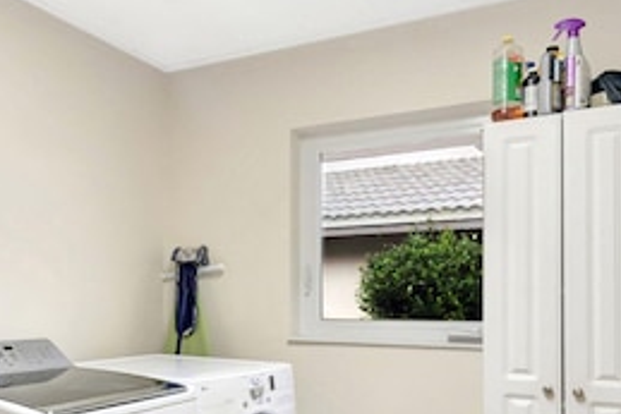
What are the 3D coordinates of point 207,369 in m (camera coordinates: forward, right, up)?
(2.40, -0.37, -0.59)

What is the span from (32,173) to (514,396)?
183 cm

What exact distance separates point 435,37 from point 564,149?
853mm

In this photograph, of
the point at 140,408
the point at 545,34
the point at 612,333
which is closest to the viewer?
the point at 140,408

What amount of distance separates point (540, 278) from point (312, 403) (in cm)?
113

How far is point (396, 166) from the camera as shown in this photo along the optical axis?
3.13 meters

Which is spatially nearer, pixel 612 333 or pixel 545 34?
pixel 612 333

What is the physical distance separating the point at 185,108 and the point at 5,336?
1.53m

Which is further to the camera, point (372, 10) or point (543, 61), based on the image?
point (372, 10)

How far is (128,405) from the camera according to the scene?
1688mm

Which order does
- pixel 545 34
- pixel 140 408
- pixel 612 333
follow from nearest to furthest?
pixel 140 408, pixel 612 333, pixel 545 34

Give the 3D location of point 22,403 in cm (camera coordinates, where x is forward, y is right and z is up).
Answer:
(152, -70, -47)

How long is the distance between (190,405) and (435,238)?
4.73 ft

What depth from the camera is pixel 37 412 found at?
145 cm

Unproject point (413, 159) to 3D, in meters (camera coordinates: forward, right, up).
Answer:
(3.12, 0.40, 0.18)

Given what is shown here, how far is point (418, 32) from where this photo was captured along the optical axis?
2986mm

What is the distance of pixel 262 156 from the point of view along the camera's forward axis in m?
3.17

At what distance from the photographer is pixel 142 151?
315cm

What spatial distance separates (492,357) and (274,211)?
1.19 metres

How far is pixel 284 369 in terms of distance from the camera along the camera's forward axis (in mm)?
2582

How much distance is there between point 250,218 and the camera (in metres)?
3.16

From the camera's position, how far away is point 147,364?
2490 millimetres
